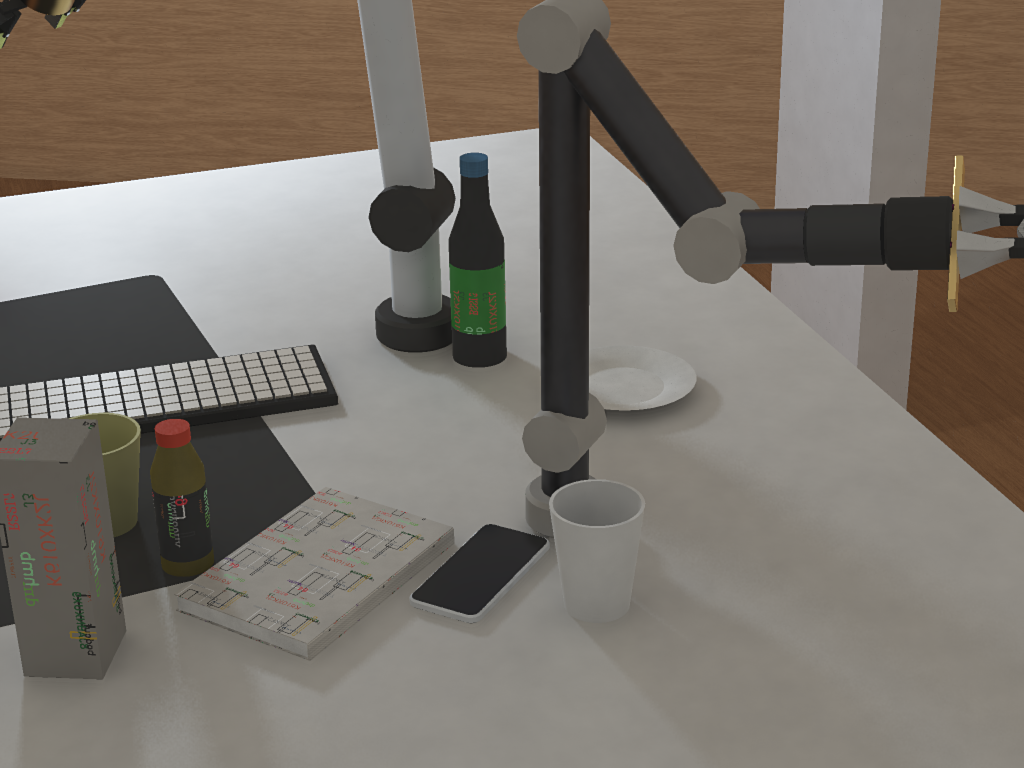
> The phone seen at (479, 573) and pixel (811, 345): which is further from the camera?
I think pixel (811, 345).
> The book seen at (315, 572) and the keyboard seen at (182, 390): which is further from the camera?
I think the keyboard.
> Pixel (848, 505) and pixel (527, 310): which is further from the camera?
I think pixel (527, 310).
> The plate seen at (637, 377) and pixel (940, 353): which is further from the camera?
I think pixel (940, 353).
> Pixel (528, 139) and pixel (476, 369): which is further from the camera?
I think pixel (528, 139).
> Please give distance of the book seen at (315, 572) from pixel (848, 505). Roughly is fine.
Roughly 0.5 m.
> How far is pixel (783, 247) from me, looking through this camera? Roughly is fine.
1.4 m or so.
